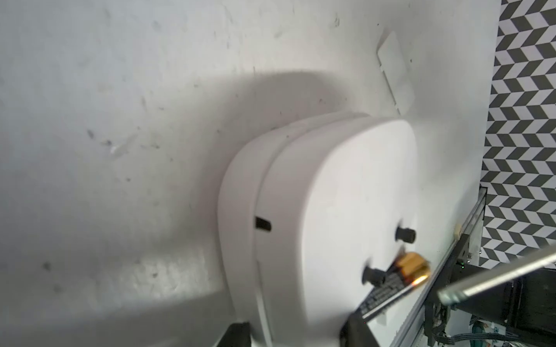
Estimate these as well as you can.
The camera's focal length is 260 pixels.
> Which of the surface at 409,148 or the surface at 155,99 is the shorter distance from the camera? Answer in JSON.
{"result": "surface at 155,99"}
> How much further from the lens than the surface at 158,42 is the surface at 360,92, in centimeters? Round it. Answer in JSON.
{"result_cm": 8}
> distance from camera to the surface at 134,199, in centimeters? Round it. Answer in JSON.
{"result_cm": 7}
> How far does the surface at 155,99 sit from the surface at 134,199, in centimeters? Round it. Answer in JSON.
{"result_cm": 3}
> What's the distance to the surface at 167,272 from the camera position, in centimeters? Round it. Answer in JSON.
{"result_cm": 8}
> Could you estimate how far the surface at 158,271 is from the camera, in centimeters? Round it. Answer in JSON.
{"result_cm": 8}
